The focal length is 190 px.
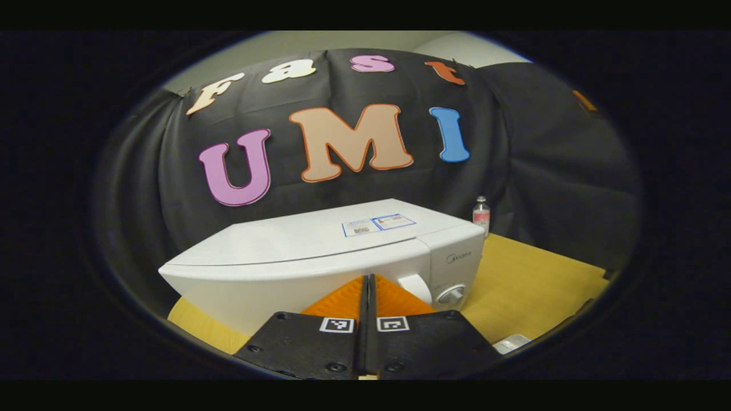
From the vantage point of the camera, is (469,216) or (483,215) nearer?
(483,215)

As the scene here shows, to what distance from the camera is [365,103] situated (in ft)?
1.640

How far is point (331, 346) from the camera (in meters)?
0.050

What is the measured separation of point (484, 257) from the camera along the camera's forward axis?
1.441ft

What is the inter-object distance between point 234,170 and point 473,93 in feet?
3.398

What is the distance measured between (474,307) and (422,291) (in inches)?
10.00

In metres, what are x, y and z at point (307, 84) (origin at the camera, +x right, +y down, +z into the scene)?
(-0.191, -0.470, 0.431)

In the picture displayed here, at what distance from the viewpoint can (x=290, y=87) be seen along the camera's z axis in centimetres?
42.3

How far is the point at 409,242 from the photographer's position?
0.525ft

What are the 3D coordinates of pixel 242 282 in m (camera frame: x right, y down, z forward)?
(-0.106, 0.070, 0.117)

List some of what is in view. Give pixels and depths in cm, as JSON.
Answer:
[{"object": "microwave door", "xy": [297, 279], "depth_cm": 12.5}, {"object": "handle", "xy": [415, 287], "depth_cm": 13.6}]

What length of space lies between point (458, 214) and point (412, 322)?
27.64 inches

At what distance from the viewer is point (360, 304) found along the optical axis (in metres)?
0.092

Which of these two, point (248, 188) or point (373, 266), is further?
point (248, 188)

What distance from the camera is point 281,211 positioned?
1.748ft

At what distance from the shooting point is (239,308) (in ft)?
0.404

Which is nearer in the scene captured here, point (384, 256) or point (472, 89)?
point (384, 256)

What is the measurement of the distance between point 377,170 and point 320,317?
0.538m
